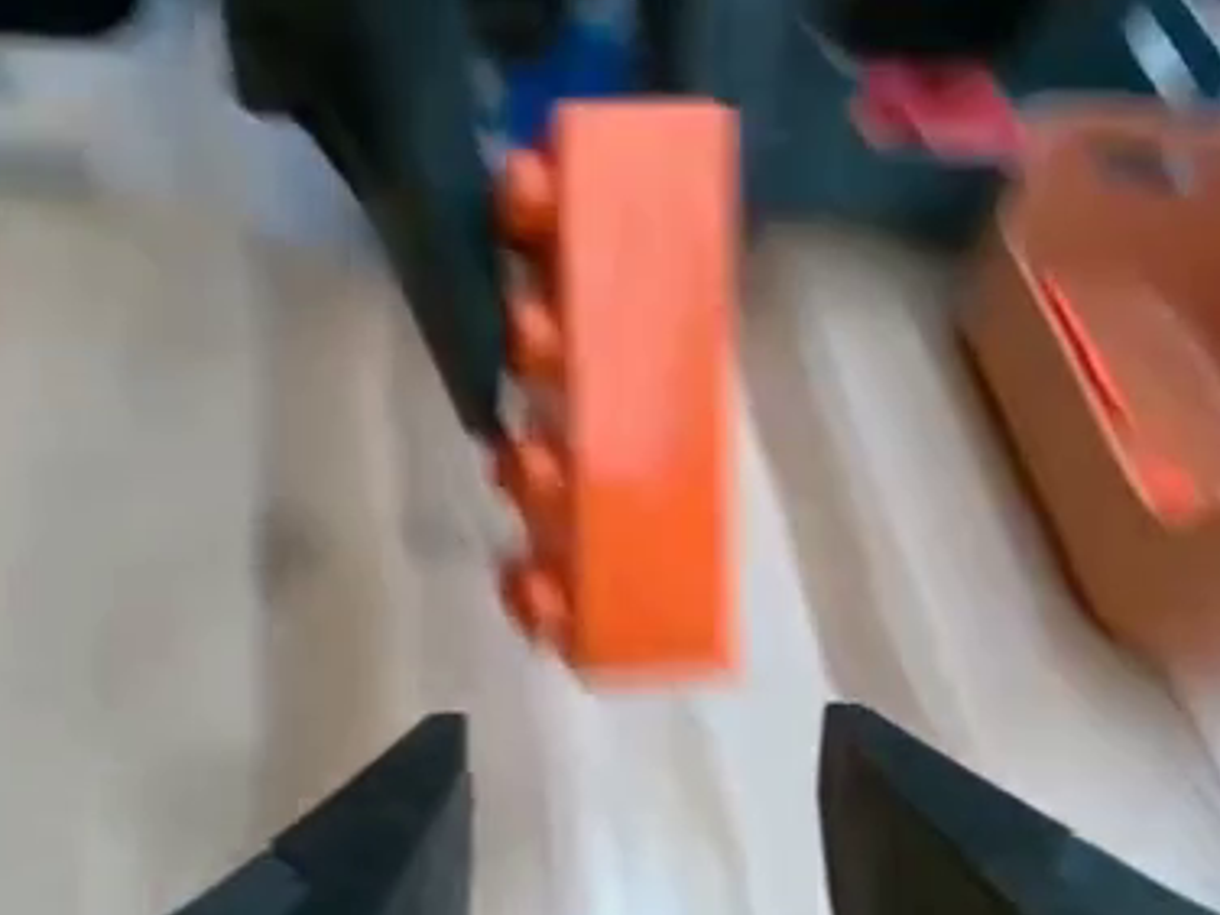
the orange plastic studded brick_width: 2.5 centimeters
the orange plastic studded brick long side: 6.6 centimeters
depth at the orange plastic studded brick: 12.1 centimeters
